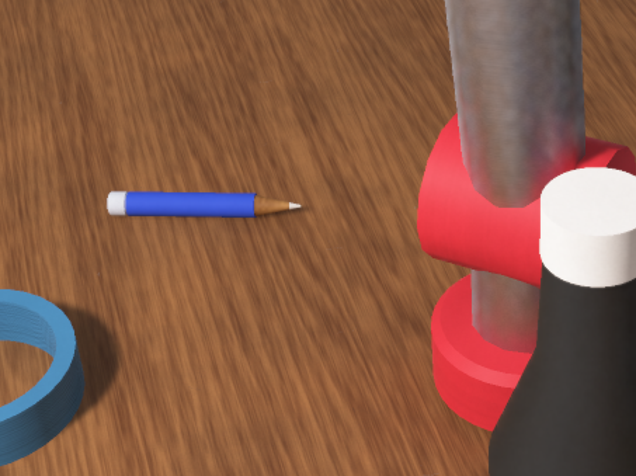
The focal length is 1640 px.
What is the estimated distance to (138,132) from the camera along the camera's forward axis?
2.910 feet

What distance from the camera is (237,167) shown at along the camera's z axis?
85.4cm

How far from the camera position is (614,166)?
62.8 cm

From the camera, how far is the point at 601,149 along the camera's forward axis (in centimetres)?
62.7

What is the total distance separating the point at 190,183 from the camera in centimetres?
84.6

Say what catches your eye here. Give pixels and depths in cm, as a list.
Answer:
- marker (193, 204): 81.5 cm
- bottle (590, 448): 45.3 cm

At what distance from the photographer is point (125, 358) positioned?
29.24 inches

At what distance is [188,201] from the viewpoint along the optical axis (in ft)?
2.675
